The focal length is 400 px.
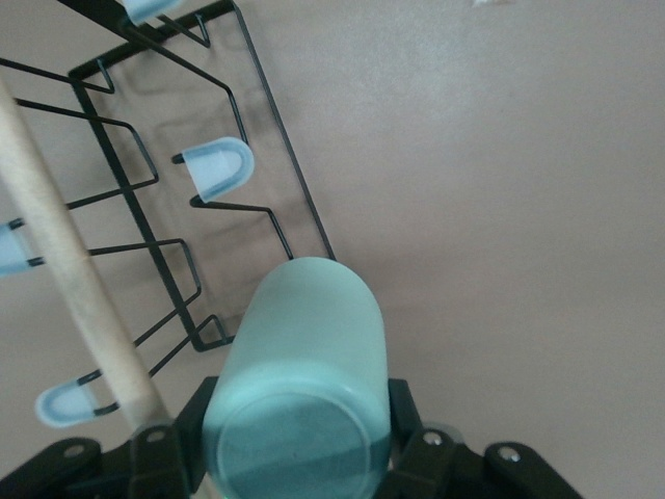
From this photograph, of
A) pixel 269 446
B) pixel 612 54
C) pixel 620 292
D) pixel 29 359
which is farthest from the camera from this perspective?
pixel 29 359

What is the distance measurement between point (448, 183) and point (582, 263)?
0.12m

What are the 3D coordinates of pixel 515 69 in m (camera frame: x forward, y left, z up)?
(0.274, -0.124, 0.125)

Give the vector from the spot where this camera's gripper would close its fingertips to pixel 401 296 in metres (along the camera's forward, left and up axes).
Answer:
(0.149, -0.062, 0.024)

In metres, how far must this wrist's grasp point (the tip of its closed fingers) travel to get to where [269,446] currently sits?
0.05

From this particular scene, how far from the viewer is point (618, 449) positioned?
1.070ft

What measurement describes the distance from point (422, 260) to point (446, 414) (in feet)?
0.43

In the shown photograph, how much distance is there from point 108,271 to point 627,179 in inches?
15.82

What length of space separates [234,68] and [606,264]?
309 millimetres

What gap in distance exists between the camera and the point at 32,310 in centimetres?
33.7

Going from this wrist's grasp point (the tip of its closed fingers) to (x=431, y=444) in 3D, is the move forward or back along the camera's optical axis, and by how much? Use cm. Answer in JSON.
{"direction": "back", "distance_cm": 5.5}

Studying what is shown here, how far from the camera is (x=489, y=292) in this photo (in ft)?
1.01

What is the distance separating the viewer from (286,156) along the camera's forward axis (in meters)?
0.30

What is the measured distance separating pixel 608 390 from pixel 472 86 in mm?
259

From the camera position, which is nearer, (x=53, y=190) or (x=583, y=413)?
(x=53, y=190)

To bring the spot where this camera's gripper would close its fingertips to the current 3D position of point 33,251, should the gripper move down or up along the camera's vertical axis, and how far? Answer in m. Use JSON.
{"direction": "up", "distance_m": 0.060}

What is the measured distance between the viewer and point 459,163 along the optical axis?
0.950 feet

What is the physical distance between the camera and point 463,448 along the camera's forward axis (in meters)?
0.11

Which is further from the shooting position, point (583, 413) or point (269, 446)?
point (583, 413)

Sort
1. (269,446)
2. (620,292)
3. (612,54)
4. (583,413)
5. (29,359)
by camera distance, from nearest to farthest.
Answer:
(269,446), (612,54), (620,292), (583,413), (29,359)

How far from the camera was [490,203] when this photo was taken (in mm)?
294

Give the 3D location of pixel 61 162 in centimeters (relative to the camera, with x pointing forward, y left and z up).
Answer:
(30.9, 21.2, 6.9)

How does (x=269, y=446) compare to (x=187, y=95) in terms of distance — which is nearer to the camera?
(x=269, y=446)

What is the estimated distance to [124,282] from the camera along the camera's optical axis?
1.073 ft

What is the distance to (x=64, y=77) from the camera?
0.29 metres

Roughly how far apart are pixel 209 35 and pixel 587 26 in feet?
0.85

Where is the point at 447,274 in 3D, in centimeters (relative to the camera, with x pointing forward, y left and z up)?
(30.7, -8.6, -1.8)
